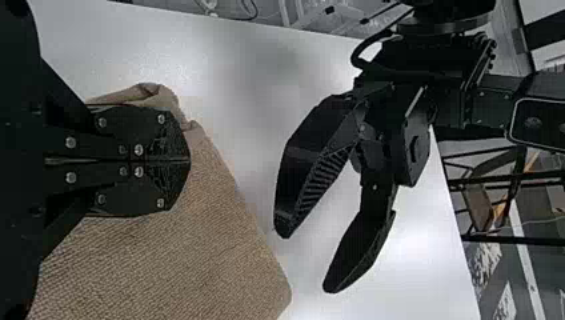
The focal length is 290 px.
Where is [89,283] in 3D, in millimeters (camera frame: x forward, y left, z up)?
(166, 114, -72)

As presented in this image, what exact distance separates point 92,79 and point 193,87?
0.247 ft

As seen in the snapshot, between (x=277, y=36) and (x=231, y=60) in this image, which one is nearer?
(x=231, y=60)

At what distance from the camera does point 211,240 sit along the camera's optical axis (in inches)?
8.67

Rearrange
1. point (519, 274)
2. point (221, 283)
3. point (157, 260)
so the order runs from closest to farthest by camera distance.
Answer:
1. point (157, 260)
2. point (221, 283)
3. point (519, 274)

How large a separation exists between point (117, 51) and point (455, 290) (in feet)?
2.076

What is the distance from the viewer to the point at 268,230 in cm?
27.9

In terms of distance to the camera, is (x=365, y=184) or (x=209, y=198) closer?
(x=209, y=198)

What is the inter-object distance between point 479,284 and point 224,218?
11.424 ft

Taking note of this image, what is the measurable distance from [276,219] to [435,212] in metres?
0.468

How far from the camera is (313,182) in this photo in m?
0.163

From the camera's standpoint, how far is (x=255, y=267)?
0.242m

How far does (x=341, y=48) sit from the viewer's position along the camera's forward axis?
421 mm

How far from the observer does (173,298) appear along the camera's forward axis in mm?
195

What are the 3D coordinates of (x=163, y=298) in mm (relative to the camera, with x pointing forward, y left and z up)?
(190, 82, -92)

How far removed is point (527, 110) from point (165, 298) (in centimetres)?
27.7

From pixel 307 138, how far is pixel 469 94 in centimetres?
14.7

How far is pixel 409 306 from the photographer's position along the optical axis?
0.422m

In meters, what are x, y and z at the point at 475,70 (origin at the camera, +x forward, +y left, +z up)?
(0.225, -0.147, 0.070)

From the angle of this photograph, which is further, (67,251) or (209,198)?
(209,198)

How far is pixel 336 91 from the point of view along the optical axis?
393 millimetres

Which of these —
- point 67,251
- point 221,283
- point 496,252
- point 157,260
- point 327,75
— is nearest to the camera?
point 67,251

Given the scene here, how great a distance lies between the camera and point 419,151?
22.9 cm
